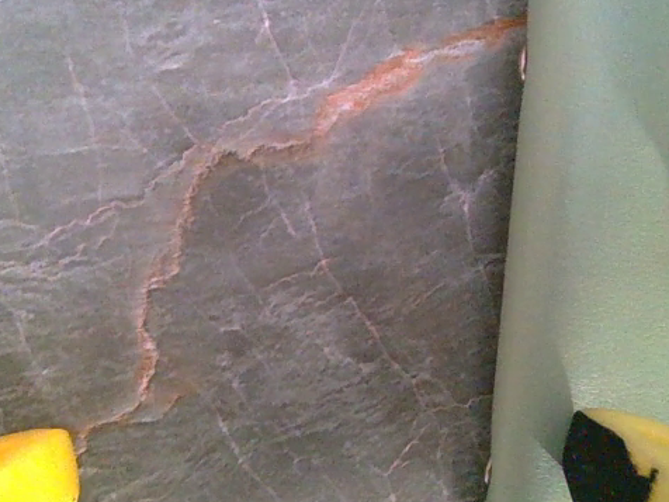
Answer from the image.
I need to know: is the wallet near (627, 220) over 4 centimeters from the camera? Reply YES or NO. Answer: YES
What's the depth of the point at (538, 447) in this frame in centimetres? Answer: 9.7 centimeters
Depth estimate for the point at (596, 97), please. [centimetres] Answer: 8.6 centimeters
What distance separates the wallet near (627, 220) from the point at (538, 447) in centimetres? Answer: 4.1 centimeters
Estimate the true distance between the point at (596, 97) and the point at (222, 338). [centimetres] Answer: 7.2 centimeters
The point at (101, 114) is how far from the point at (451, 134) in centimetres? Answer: 5.9 centimeters
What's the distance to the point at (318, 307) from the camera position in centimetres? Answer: 9.8 centimeters
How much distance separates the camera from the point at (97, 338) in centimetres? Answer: 9.2 centimeters
